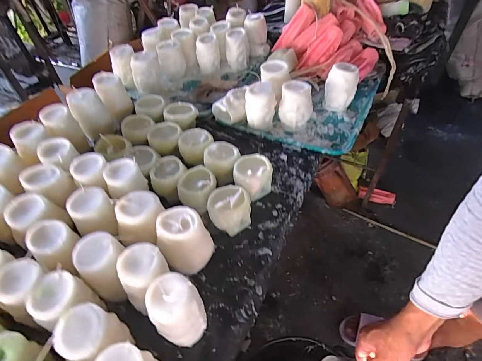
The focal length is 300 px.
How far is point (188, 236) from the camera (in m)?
0.447
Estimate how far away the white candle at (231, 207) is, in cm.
54.9
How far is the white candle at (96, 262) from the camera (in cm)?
45.9
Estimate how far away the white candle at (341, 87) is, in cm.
74.0
